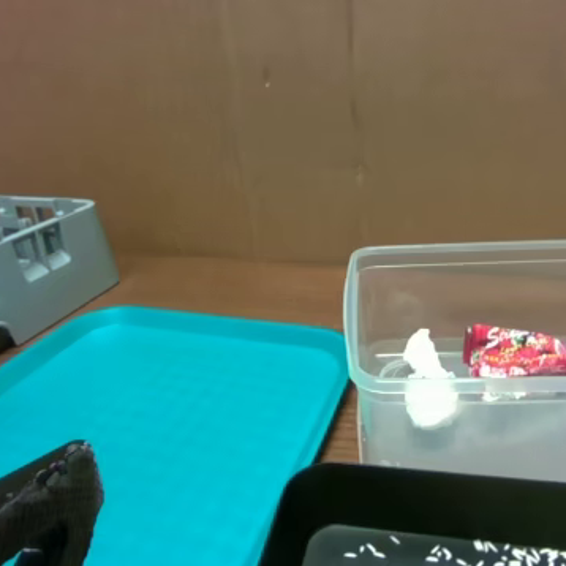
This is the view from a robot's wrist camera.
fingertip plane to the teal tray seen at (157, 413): 250 mm
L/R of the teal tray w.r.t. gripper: left
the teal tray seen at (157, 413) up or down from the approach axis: down
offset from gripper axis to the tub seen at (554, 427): 110 mm right, 108 mm down
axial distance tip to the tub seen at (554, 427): 140 mm
